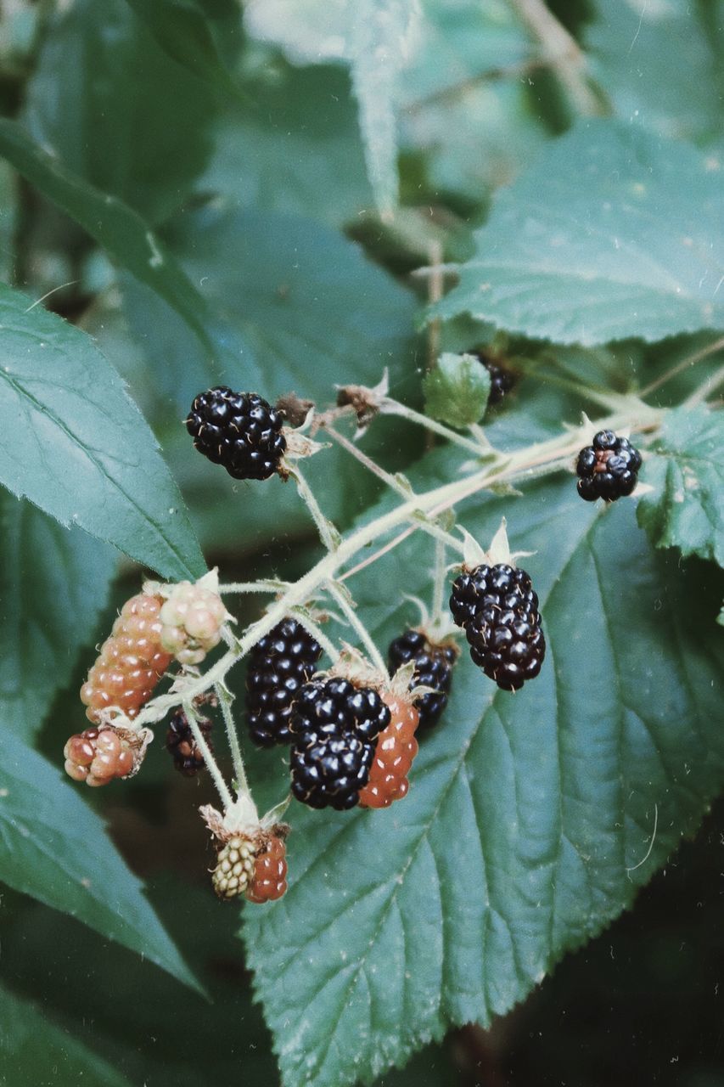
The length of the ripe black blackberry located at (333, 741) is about 0.8 inches.
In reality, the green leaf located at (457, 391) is 0.5 inches wide.
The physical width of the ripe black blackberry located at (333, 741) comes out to 0.5 inches.
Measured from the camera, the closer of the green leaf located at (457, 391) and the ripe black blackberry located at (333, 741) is the ripe black blackberry.
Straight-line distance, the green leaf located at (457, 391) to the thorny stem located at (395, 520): 1.5 inches.
